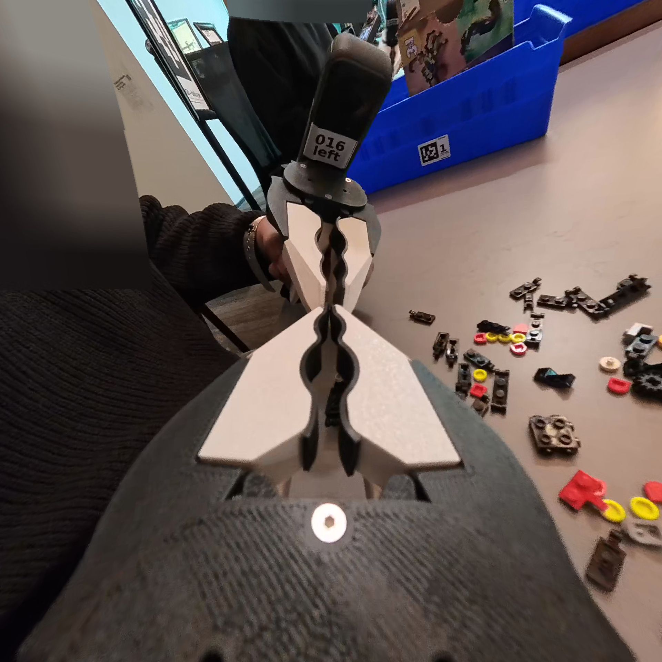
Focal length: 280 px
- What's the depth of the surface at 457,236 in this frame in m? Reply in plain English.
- Its depth is about 0.296m.
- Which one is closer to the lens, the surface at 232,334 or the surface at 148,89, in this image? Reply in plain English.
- It's the surface at 232,334.
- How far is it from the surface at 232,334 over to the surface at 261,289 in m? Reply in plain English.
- About 1.089m, straight-line.
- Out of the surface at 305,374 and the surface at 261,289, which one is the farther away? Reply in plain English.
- The surface at 261,289 is the more distant one.
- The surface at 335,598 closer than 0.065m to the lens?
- Yep
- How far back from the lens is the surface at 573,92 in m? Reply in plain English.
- 0.398m from the camera.
